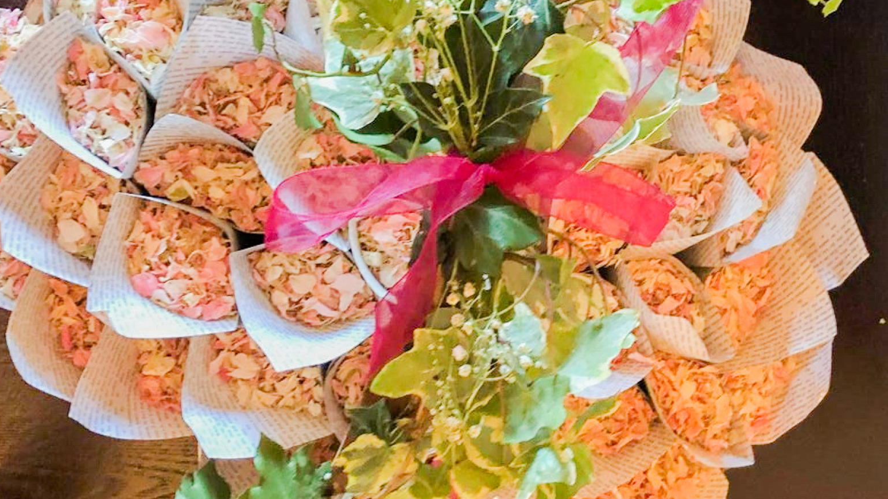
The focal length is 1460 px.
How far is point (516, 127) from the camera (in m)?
0.567
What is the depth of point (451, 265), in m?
0.611
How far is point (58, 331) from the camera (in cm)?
72.3
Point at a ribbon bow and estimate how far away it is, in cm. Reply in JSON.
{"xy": [468, 182], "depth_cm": 57.2}
